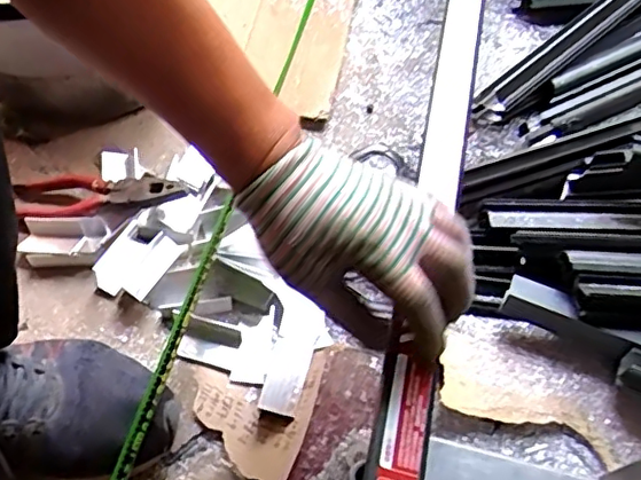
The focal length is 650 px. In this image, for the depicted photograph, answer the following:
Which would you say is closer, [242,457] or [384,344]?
[384,344]

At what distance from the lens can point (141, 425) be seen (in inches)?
19.00

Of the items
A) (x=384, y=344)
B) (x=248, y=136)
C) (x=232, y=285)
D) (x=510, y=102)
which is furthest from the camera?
(x=510, y=102)

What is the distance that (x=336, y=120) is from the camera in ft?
2.296

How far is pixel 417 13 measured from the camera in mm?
806

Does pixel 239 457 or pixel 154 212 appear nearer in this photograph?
pixel 239 457

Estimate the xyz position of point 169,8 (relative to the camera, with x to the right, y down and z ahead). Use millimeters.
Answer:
(-85, -131, 350)

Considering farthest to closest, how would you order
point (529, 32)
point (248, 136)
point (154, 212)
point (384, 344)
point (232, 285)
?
point (529, 32)
point (154, 212)
point (232, 285)
point (384, 344)
point (248, 136)

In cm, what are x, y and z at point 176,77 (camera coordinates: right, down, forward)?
(-8.5, -9.5, 36.6)

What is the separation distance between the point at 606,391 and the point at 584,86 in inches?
13.07

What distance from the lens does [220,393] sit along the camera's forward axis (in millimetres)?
533

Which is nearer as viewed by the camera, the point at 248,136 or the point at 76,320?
the point at 248,136

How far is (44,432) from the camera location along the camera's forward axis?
17.88 inches

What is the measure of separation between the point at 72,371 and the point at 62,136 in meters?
0.307

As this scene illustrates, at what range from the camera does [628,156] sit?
1.904 ft

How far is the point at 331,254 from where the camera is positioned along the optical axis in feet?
1.270

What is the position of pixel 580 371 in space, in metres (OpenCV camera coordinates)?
(0.199, 0.101, 0.535)

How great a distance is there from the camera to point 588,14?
74.2cm

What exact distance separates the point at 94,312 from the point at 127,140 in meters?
0.220

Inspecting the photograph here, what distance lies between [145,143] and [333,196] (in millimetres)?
375

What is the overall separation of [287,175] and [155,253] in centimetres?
23.3

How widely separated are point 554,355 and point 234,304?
0.864 feet

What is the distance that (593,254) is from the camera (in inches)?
21.29
